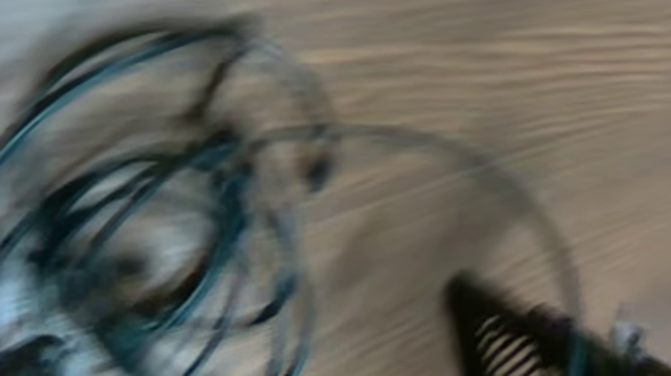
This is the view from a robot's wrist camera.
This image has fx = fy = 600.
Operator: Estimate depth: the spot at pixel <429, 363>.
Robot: 0.421 metres
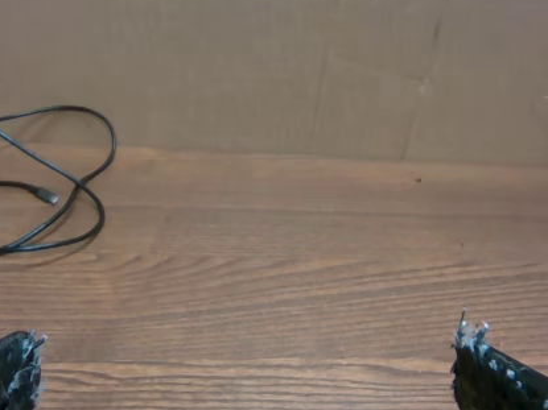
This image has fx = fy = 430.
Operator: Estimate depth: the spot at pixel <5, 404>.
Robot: 0.081 metres
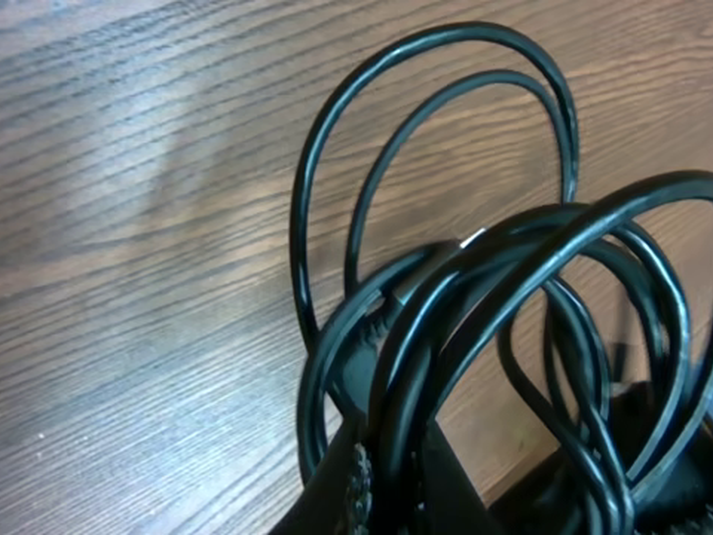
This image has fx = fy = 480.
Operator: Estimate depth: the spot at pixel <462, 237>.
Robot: 0.369 metres
